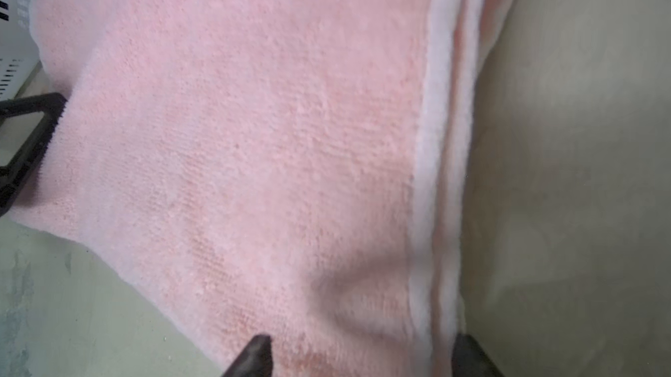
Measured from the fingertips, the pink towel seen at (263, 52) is 9.6 centimetres away.
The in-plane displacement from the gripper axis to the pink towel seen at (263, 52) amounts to 3.3 centimetres left and 6.8 centimetres up.
